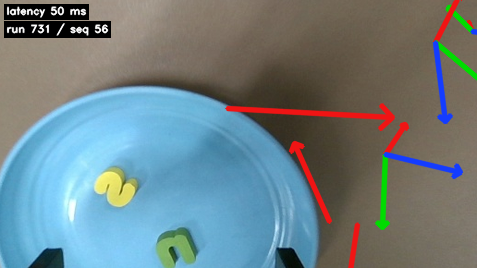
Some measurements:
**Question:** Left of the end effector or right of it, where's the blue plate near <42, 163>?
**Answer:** Left.

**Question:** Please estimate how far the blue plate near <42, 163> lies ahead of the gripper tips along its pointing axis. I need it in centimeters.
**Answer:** Around 5.9 centimetres.

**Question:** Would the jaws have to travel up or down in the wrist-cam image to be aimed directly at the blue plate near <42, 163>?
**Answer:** Up.

